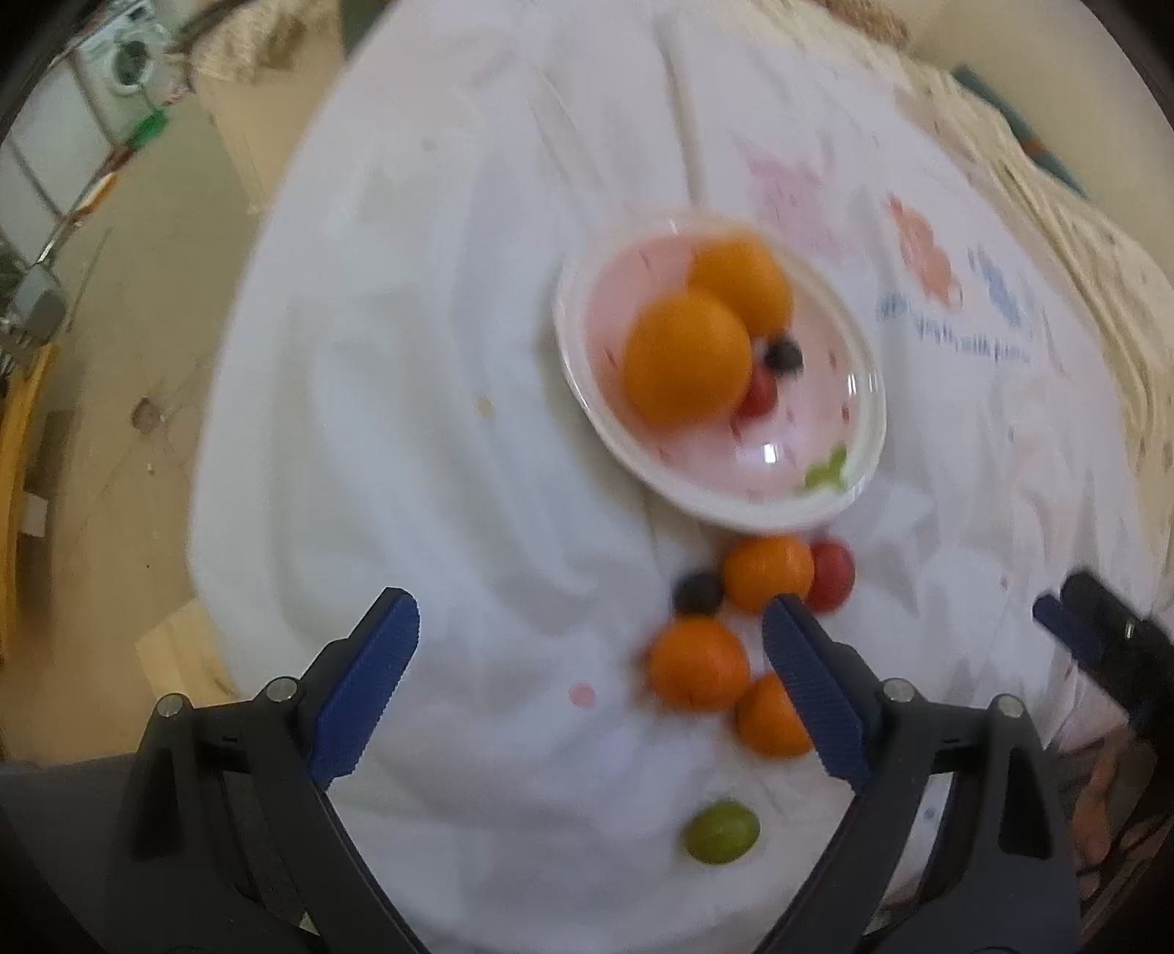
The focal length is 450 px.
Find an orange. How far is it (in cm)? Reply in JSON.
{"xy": [687, 359], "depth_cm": 17.7}
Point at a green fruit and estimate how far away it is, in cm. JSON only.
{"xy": [719, 833], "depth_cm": 14.0}
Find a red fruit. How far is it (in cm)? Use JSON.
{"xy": [833, 584], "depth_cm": 19.0}
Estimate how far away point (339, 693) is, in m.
0.066
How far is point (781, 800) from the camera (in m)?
0.162
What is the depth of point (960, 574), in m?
0.222
